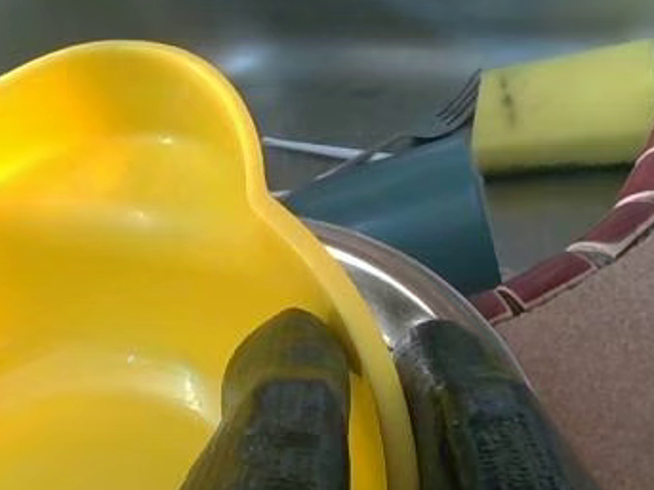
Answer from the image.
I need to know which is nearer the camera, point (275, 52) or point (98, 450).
point (98, 450)
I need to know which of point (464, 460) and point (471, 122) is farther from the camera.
point (471, 122)
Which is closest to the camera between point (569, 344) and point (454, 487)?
point (454, 487)
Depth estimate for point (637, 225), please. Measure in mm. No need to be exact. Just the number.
163
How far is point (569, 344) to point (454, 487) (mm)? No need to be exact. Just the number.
86
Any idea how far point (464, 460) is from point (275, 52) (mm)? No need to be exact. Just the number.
494
